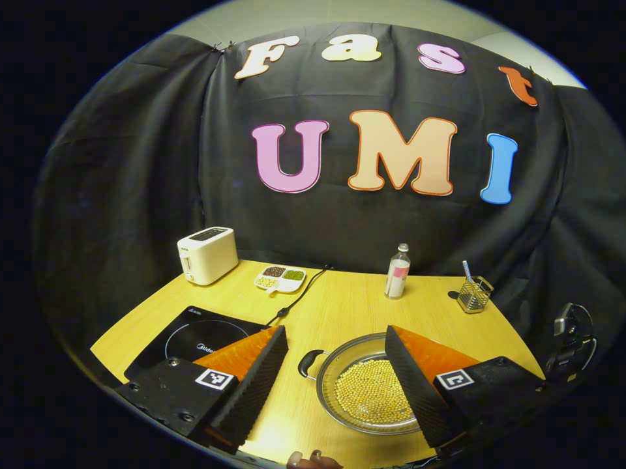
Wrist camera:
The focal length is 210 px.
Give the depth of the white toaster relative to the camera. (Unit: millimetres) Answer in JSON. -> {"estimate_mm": 608}
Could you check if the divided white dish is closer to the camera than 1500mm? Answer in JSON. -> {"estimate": true}
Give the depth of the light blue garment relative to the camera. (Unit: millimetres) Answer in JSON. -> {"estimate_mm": null}
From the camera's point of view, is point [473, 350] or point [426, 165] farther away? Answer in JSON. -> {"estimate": "point [426, 165]"}
